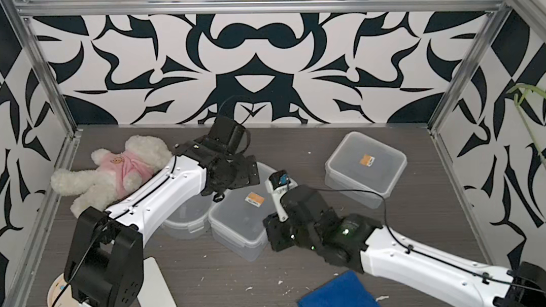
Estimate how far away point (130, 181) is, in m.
0.96
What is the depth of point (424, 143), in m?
1.20
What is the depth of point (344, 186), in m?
1.02
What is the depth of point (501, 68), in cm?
96.6
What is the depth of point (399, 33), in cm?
103.0
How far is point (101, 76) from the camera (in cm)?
112.3
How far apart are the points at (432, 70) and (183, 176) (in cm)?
88.6
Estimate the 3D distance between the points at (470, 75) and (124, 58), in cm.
98.3
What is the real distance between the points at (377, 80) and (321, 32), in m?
0.25
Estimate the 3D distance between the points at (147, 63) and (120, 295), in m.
0.76
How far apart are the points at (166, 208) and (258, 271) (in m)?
0.43
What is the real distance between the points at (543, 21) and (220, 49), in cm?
73.7
